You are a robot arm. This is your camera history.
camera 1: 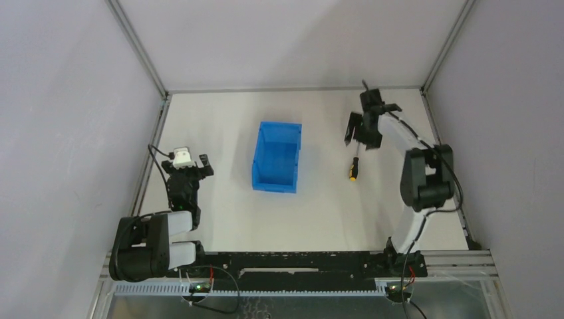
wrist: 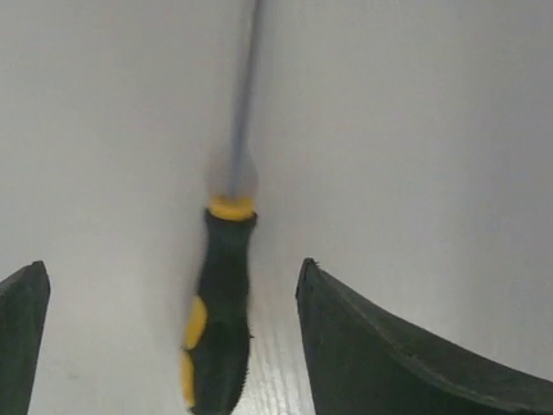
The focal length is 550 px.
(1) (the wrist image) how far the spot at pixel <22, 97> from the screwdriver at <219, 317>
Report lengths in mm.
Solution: 119 mm
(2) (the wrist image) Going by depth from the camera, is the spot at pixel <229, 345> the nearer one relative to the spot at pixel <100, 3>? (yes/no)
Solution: no
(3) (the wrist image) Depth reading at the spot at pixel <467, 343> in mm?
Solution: 258 mm
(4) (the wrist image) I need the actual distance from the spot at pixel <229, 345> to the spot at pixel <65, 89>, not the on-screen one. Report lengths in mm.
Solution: 123 mm
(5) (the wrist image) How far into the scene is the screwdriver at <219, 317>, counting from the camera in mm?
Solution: 229 mm
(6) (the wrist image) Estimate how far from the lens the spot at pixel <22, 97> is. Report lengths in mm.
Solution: 202 mm
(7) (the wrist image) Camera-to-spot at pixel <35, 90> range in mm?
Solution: 201 mm
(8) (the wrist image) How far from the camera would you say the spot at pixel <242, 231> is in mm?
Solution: 223 mm
